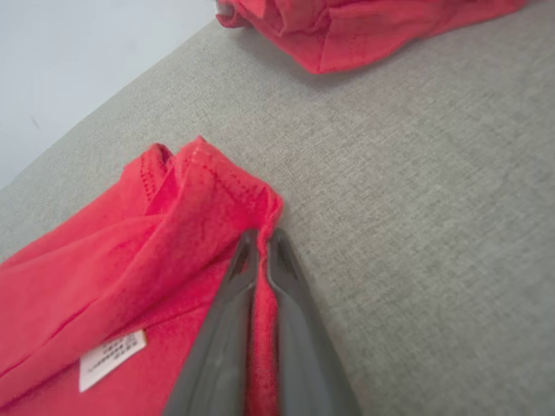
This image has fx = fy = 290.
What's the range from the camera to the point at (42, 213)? 18.9 centimetres or so.
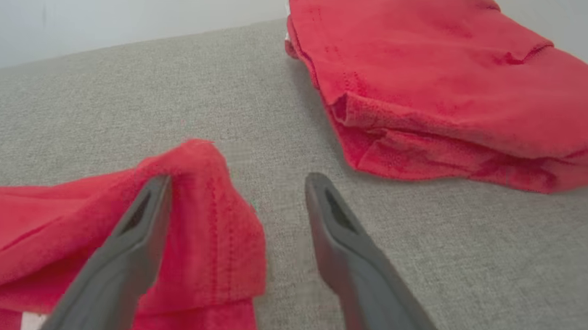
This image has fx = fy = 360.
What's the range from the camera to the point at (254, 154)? 19.6 centimetres or so.
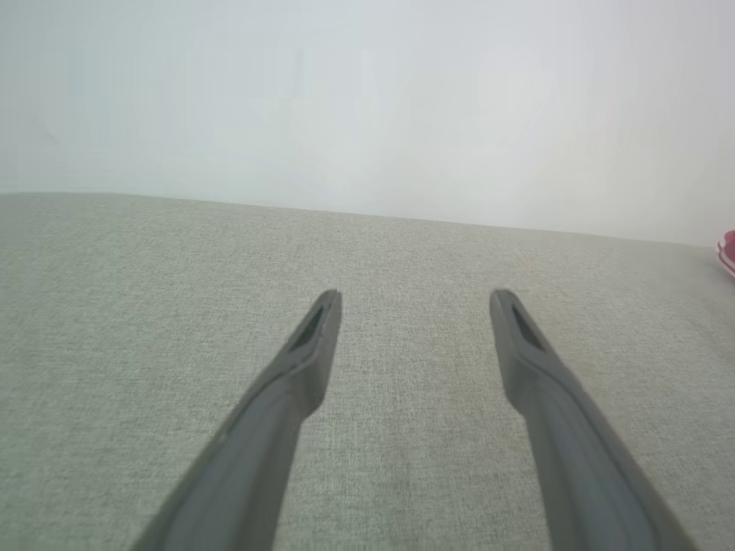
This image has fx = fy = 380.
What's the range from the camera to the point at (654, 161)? 58.0 centimetres or so.
